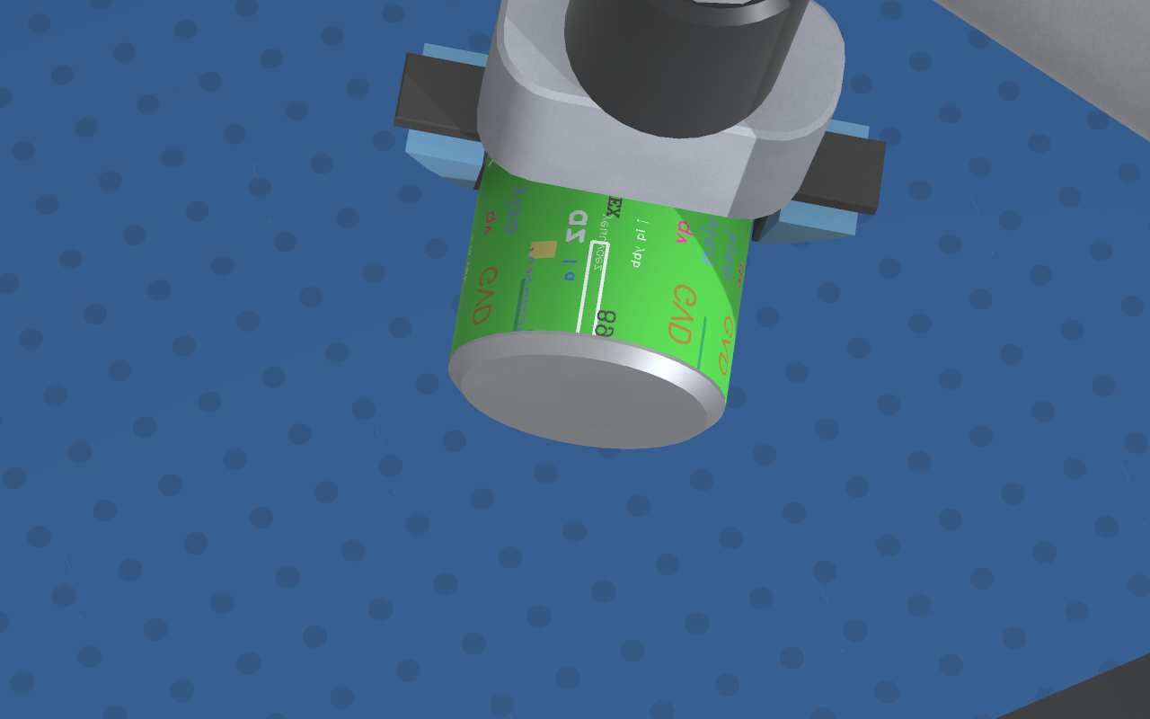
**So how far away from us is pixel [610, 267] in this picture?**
0.98 m

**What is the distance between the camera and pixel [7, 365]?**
2.10 m

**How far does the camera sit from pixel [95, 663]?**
2.02 m

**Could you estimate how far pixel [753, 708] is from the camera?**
2.02 m

